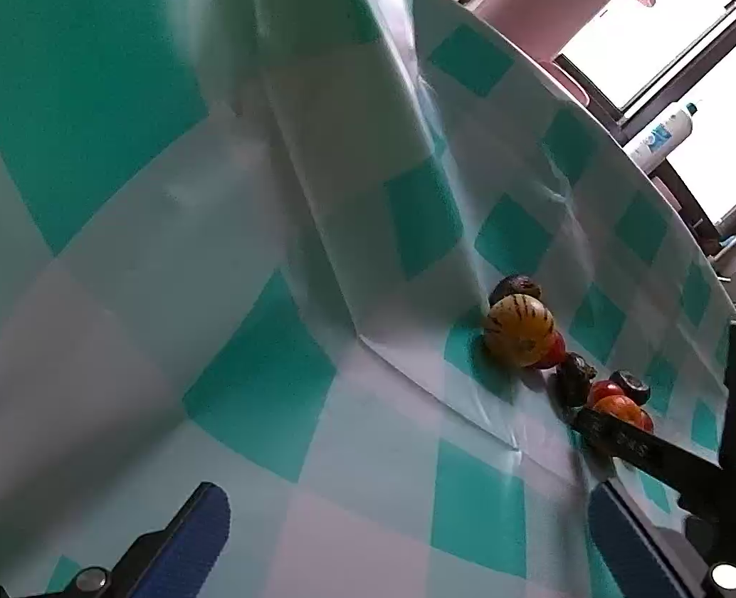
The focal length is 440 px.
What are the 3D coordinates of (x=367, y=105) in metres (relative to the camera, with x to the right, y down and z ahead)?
(-0.001, -0.071, 0.148)

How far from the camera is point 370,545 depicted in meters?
0.133

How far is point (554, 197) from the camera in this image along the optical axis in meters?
0.335

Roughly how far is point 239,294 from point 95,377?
0.173 feet

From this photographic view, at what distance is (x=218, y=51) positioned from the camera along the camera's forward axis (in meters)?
0.099

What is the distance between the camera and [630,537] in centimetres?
7.3

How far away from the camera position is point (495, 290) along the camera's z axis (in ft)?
1.017

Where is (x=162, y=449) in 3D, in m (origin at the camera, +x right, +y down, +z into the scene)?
(-0.062, 0.042, 0.114)

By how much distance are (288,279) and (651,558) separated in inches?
5.35

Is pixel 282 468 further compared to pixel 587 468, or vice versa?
pixel 587 468

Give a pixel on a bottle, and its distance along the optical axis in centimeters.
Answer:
[663, 137], 84.1 centimeters

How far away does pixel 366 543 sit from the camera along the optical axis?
133 millimetres

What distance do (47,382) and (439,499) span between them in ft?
0.491

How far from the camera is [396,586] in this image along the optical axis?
0.413 ft

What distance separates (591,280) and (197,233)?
336 millimetres

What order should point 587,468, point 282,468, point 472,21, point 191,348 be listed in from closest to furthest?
point 191,348
point 282,468
point 587,468
point 472,21

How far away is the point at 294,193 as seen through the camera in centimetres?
14.4

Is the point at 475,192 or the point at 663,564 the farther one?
the point at 475,192
